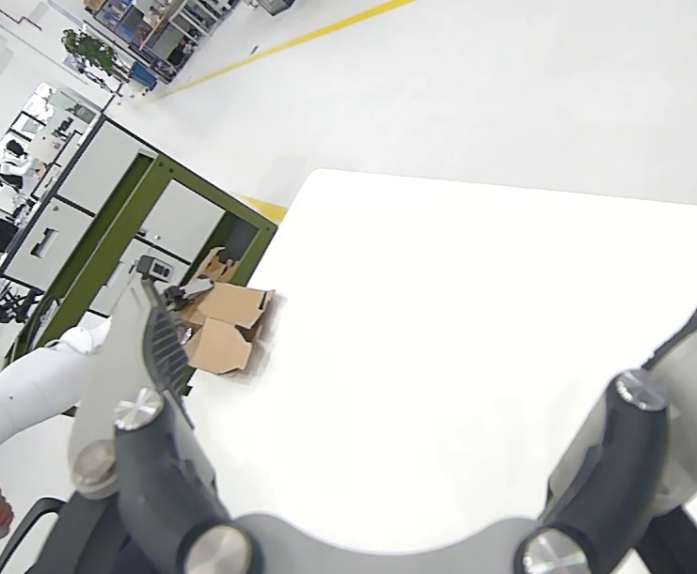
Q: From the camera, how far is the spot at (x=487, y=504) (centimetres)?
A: It's about 37.0 cm away.
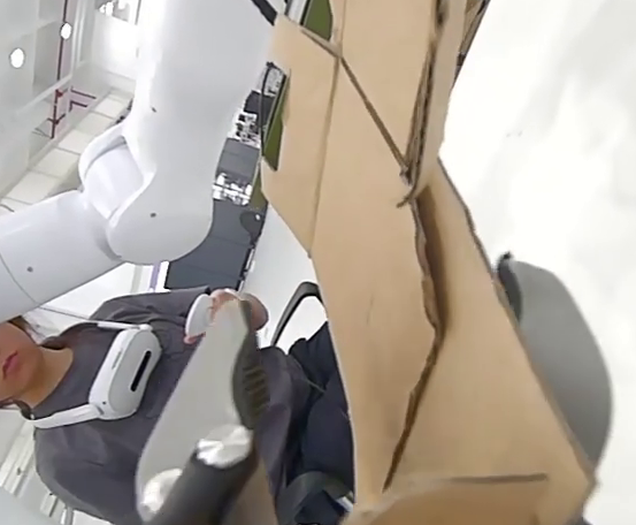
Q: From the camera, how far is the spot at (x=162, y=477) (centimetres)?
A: It's about 8.7 cm away.
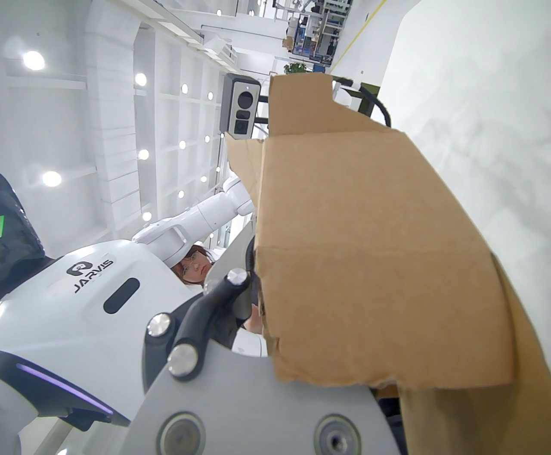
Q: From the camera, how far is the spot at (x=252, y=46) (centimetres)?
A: It's about 513.0 cm away.
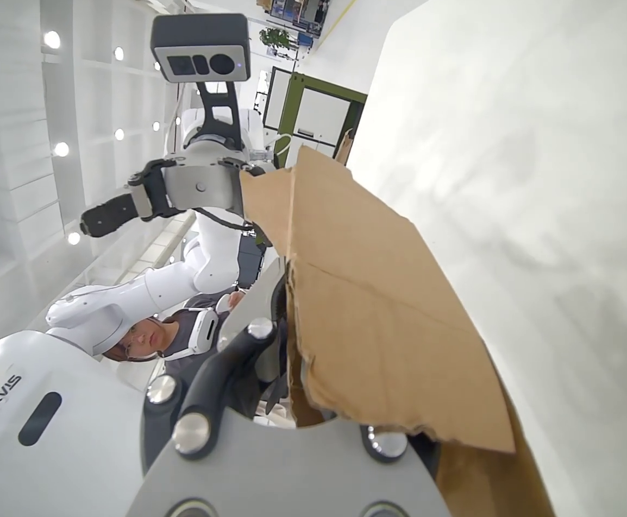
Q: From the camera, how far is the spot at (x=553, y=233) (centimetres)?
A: It's about 18.6 cm away.
